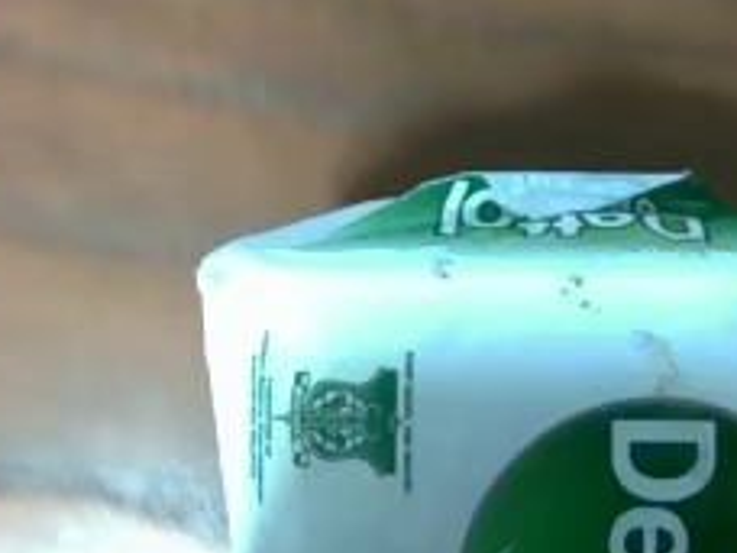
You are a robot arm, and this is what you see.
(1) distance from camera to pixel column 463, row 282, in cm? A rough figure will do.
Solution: That's 7 cm.
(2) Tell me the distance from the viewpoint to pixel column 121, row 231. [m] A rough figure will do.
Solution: The depth is 0.11 m.
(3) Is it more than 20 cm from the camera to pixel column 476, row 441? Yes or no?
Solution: No.
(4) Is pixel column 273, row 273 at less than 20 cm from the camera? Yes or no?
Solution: Yes.
